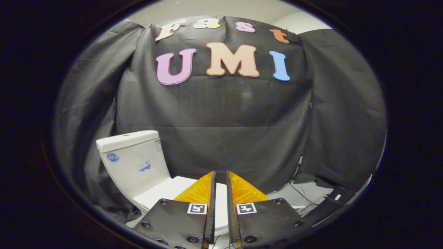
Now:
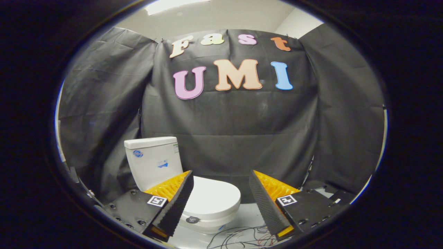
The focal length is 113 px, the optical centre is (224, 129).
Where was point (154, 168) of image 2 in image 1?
[136, 172]
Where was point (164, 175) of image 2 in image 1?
[149, 179]
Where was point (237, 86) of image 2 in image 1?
[232, 72]
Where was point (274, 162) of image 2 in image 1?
[267, 156]
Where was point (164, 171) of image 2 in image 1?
[147, 175]
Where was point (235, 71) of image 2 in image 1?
[231, 56]
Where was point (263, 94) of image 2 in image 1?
[260, 83]
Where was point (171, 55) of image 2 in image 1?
[157, 38]
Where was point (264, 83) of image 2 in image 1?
[261, 71]
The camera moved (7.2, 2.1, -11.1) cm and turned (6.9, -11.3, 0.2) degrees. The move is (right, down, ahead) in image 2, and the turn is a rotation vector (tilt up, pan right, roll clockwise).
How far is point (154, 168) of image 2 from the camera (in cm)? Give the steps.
In image 1: (136, 172)
Lens distortion: too large to triangulate
Depth ≈ 54.0 cm
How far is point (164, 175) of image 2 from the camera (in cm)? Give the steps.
In image 1: (149, 179)
Lens distortion: too large to triangulate
Depth ≈ 60.3 cm
